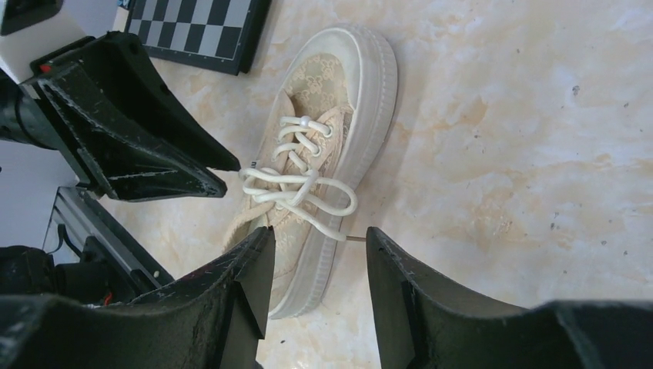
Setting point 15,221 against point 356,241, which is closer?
point 356,241

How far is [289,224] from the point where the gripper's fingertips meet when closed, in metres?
0.094

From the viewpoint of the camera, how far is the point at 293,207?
230mm

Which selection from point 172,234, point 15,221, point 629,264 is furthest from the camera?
point 15,221

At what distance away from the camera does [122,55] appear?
22.2cm

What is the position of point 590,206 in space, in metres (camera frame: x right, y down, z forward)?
(0.151, 0.011, 0.189)

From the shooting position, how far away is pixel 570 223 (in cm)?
19.3

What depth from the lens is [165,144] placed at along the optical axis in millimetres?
227

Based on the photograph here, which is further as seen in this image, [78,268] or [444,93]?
[78,268]

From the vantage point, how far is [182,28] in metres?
0.427

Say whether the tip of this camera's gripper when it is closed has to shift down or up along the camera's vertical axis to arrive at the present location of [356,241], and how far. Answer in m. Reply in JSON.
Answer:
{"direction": "down", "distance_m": 0.025}

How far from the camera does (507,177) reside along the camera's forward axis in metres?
0.215

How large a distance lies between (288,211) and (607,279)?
19.6 centimetres

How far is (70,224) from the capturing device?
62.8 centimetres

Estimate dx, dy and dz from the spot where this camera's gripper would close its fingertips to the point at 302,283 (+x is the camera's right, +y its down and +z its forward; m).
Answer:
(-0.015, 0.053, 0.106)

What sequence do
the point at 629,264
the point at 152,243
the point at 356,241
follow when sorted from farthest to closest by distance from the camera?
the point at 152,243
the point at 356,241
the point at 629,264

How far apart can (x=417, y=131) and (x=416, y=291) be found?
0.194 meters

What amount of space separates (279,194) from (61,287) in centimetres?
41.3

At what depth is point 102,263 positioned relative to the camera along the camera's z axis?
0.504 metres

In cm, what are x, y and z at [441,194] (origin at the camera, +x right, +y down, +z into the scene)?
(8.2, 0.5, 23.9)

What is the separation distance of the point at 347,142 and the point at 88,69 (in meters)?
0.176

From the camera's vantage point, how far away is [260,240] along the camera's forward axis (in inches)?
4.72

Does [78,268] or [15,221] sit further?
[15,221]

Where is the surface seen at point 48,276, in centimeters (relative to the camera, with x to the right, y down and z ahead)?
(-36.7, 11.8, 43.4)

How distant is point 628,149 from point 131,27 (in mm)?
623

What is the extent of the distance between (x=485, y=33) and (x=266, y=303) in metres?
0.228

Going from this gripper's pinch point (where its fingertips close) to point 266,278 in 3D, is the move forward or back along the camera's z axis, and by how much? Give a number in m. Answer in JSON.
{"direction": "back", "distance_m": 0.023}
